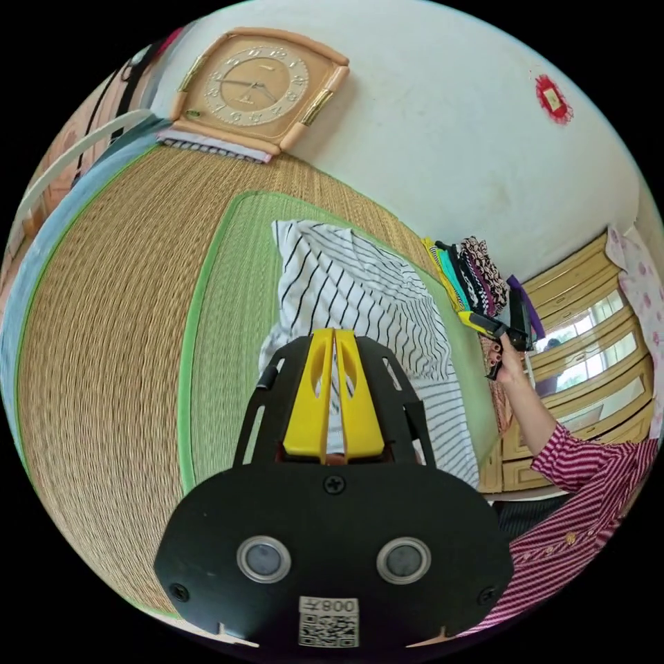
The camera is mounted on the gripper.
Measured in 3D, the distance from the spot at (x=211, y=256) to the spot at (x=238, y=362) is 6.2 inches.
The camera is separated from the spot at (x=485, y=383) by 29.6 inches.
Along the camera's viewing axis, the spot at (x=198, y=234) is 8.9 inches out.
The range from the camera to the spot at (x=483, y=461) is 19.6 inches.
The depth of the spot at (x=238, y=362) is 8.3 inches.
